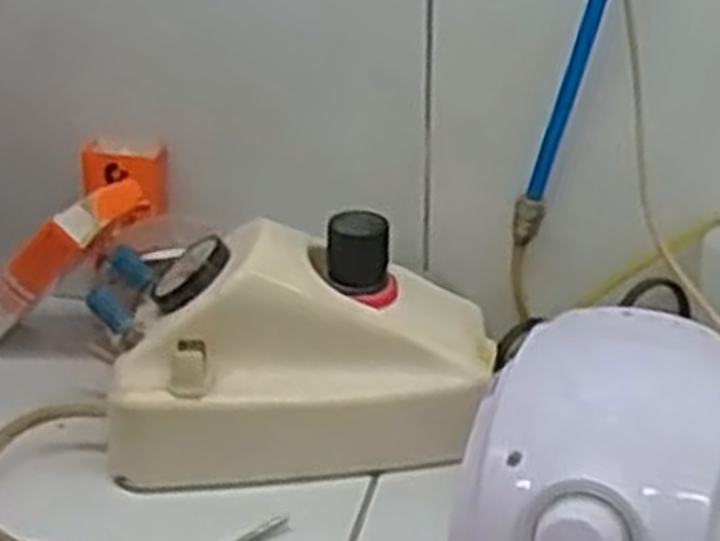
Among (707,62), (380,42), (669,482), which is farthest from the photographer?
(380,42)

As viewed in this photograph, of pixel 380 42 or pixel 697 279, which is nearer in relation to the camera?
pixel 697 279

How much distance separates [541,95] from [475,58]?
1.36 inches

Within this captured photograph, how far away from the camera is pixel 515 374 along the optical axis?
0.478 metres

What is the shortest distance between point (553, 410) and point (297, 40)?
299 mm

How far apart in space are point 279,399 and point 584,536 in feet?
0.542

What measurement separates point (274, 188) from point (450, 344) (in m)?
0.188

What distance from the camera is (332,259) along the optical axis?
0.538 m

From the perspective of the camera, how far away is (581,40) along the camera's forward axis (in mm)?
541

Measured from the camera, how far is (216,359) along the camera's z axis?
20.48 inches

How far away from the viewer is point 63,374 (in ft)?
2.134

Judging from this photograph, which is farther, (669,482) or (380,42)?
(380,42)

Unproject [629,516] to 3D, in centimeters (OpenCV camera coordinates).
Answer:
(8.8, 8.0, 41.4)

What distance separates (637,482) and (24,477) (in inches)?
10.39

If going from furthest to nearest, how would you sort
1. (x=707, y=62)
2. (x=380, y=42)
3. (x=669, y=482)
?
1. (x=380, y=42)
2. (x=707, y=62)
3. (x=669, y=482)

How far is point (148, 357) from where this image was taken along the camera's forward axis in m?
0.534

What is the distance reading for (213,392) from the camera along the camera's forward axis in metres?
0.516

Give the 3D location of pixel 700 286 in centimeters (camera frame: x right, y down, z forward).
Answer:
(15.5, 0.7, 56.7)

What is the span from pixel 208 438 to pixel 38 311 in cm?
16.5

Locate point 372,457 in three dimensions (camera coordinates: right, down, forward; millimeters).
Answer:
(5, 79, 538)

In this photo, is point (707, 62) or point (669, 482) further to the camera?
point (707, 62)

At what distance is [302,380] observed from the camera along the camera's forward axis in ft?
1.730

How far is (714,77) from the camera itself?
53.2 cm
